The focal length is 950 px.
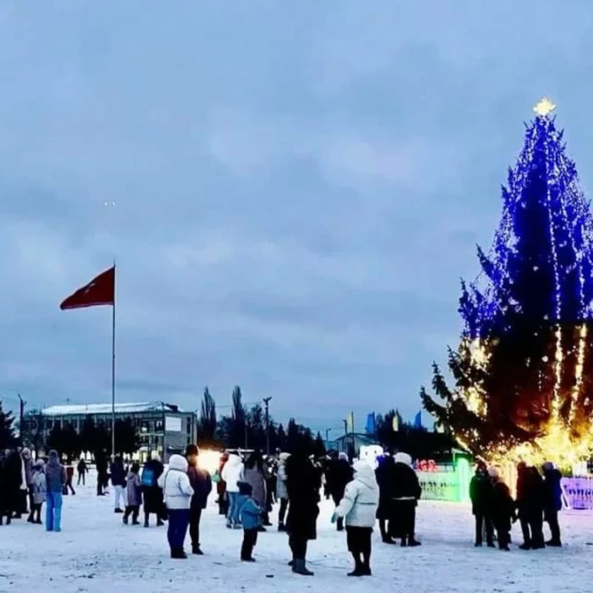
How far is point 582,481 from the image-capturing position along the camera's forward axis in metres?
27.4

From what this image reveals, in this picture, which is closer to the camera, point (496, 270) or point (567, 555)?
point (567, 555)

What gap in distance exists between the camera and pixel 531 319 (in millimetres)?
31781

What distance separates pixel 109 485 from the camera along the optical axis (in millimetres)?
43376

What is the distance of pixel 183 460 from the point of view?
45.7ft

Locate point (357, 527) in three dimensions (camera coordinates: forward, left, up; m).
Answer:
(12.53, -0.80, -3.05)

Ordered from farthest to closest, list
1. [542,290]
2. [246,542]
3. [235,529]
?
[542,290], [235,529], [246,542]

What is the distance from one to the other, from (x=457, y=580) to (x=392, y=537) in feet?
16.4

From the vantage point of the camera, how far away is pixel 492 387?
3209 centimetres

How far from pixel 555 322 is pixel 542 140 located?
20.5ft

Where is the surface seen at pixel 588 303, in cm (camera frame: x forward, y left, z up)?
(3144, -981, -25)

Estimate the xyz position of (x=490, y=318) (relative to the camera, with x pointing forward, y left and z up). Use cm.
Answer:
(3283, -680, -76)

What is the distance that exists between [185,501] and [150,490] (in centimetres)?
778

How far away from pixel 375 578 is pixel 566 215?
2196cm

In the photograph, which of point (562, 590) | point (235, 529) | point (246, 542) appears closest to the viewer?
point (562, 590)

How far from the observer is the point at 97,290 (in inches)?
1335

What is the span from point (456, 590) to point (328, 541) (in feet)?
20.9

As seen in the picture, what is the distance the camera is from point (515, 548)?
54.1ft

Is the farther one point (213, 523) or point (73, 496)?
point (73, 496)

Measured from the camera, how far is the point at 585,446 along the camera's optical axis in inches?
1197

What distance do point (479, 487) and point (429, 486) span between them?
16.0 metres

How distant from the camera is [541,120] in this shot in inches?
1255
